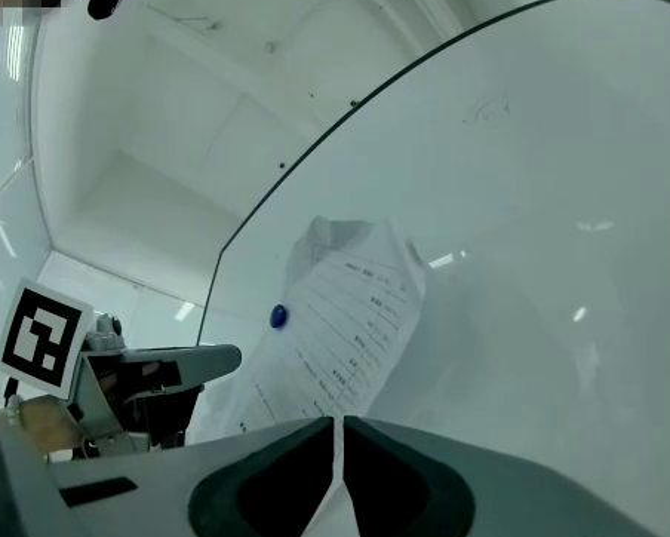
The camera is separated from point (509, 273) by 109 millimeters.
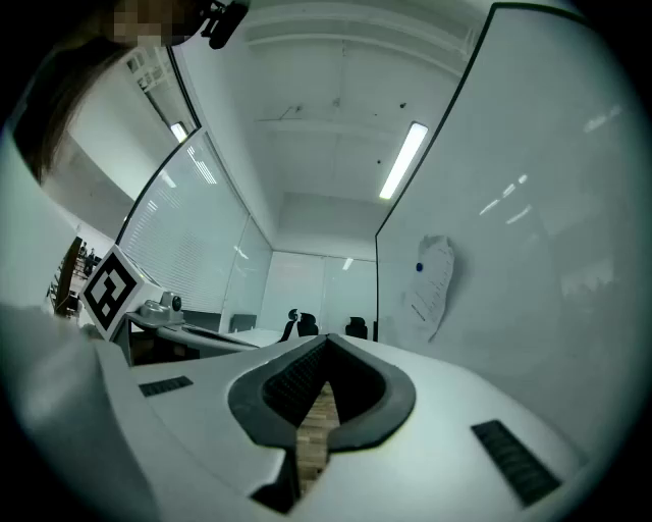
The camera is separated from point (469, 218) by 284 millimeters.
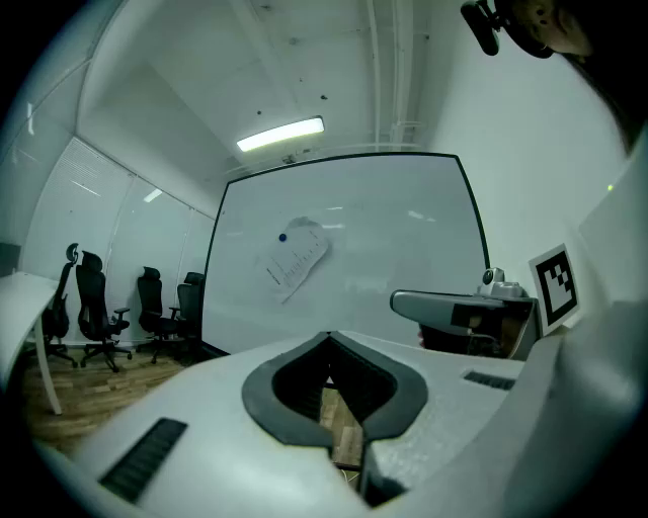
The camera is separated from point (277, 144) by 2309 millimeters.
